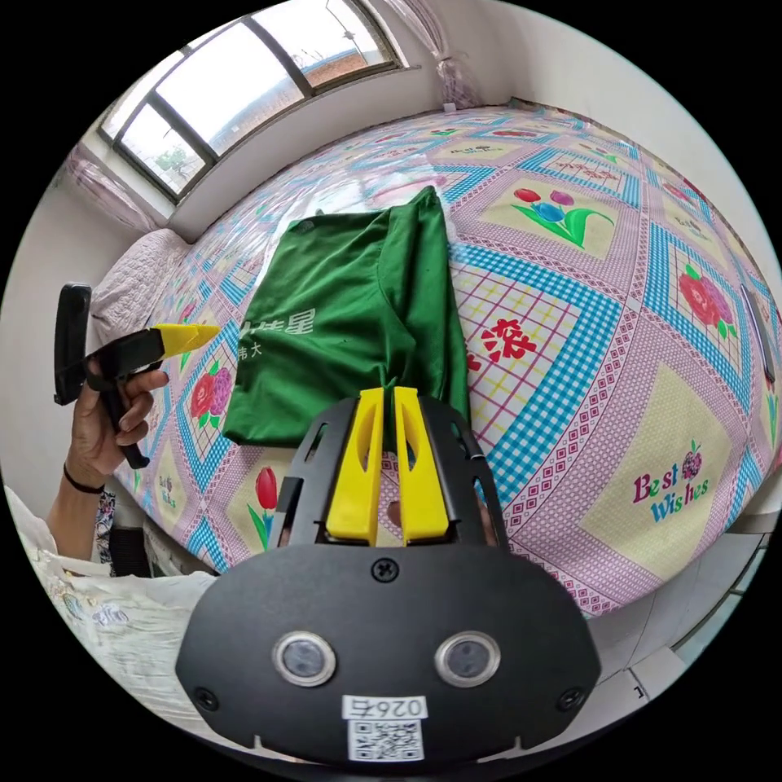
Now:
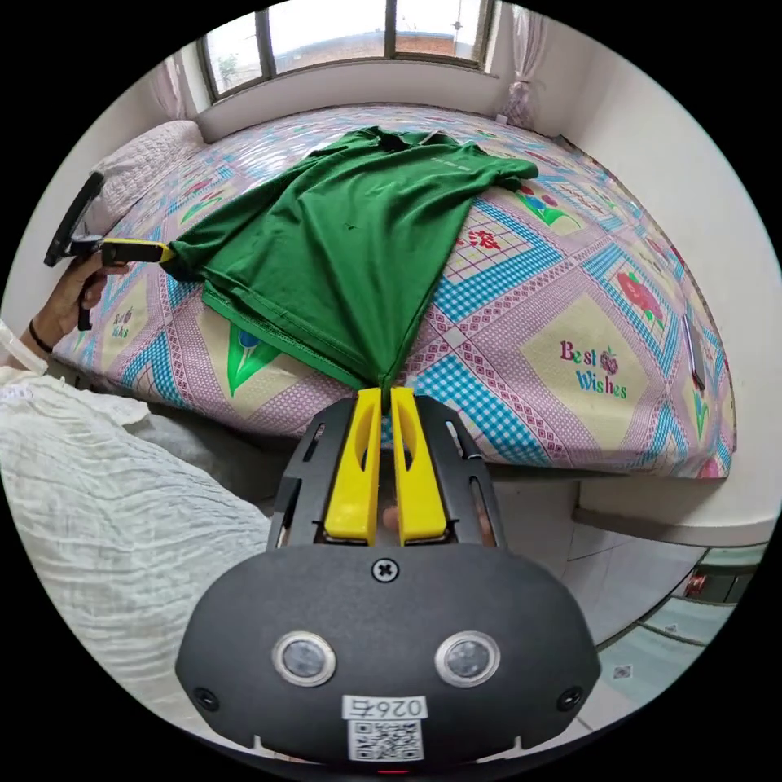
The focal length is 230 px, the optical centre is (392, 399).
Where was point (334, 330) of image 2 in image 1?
hidden
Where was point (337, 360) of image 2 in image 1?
hidden
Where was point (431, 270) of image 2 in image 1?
hidden
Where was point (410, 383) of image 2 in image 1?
hidden
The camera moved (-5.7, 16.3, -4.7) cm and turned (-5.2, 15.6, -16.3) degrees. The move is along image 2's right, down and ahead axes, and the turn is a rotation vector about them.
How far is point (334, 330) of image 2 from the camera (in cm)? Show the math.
In image 1: hidden, so can't triangulate
Depth by eye ≈ 19.7 cm
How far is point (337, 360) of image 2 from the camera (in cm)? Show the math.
In image 1: hidden, so can't triangulate
Depth by eye ≈ 19.0 cm
